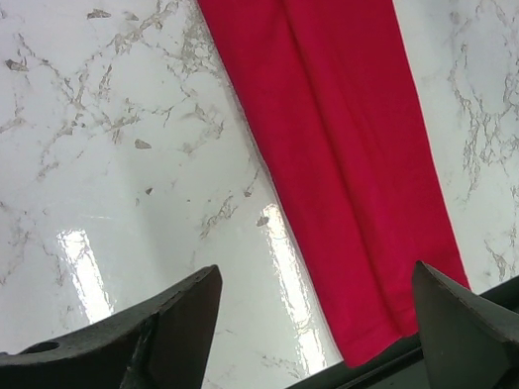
Q1. how far from the cloth at [314, 55] are the gripper tips right now
(in metres) Leave out the unit.
A1. 0.231

